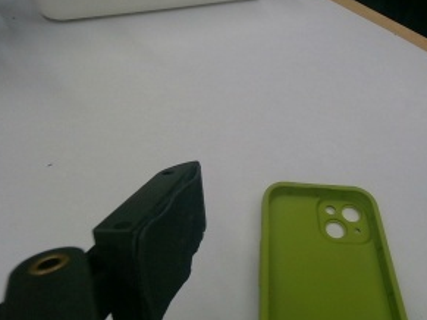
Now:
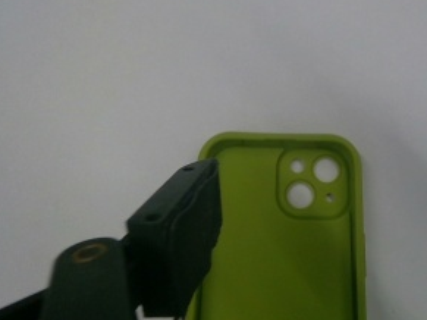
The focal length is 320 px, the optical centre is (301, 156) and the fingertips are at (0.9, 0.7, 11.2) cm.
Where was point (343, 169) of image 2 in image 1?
[364, 214]
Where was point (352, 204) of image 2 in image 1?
[376, 234]
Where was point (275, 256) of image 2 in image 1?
[323, 271]
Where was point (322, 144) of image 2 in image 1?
[347, 195]
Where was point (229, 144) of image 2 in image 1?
[280, 193]
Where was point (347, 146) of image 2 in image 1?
[367, 195]
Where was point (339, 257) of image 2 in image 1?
[373, 272]
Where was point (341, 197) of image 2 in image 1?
[366, 230]
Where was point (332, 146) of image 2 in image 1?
[355, 195]
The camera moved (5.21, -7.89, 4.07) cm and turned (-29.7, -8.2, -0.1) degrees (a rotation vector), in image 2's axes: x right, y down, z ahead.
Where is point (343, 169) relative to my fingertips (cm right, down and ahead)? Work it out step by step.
In image 1: (364, 214)
Lens distortion: small
With the camera's turn undone = (364, 214) rotated by (29.7, 8.2, 0.1) degrees = (418, 42)
Parallax in y = 42 − 169 = -127 px
Pixels from centre = 42 − 156 = -114 px
Depth = (focal length × move down − pixels from centre × move ahead) ÷ parallax = (320 × (-7.89) − (-114) × 4.07) ÷ (-127) = (-2524.8 − (-463.98)) ÷ (-127) = -2060.82 ÷ (-127) = 16.2 cm
Right of the camera = (x − centre x) × depth ÷ focal length = (343 − 301) × 16.2 ÷ 320 = 2.1 cm
Down from the camera = (y − centre y) × depth ÷ focal length = (169 − 156) × 16.2 ÷ 320 = 0.7 cm
Offset = (right, down, depth) − fingertips = (2.1, 0.7, 16.2) − (0.9, 0.7, 11.2) = (1.2, 0.0, 5.0) cm
Between the fingers? no
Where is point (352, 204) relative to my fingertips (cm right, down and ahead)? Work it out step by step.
In image 1: (376, 234)
Lens distortion: small
With the camera's turn undone = (376, 234) rotated by (29.7, 8.2, 0.1) degrees = (428, 64)
Parallax in y = 64 − 204 = -140 px
Pixels from centre = 64 − 156 = -92 px
Depth = (focal length × move down − pixels from centre × move ahead) ÷ parallax = (320 × (-7.89) − (-92) × 4.07) ÷ (-140) = (-2524.8 − (-374.44)) ÷ (-140) = -2150.36 ÷ (-140) = 15.4 cm
Right of the camera = (x − centre x) × depth ÷ focal length = (352 − 301) × 15.4 ÷ 320 = 2.5 cm
Down from the camera = (y − centre y) × depth ÷ focal length = (204 − 156) × 15.4 ÷ 320 = 2.3 cm
Offset = (right, down, depth) − fingertips = (2.5, 2.3, 15.4) − (0.9, 0.7, 11.2) = (1.6, 1.6, 4.2) cm
Between the fingers? no
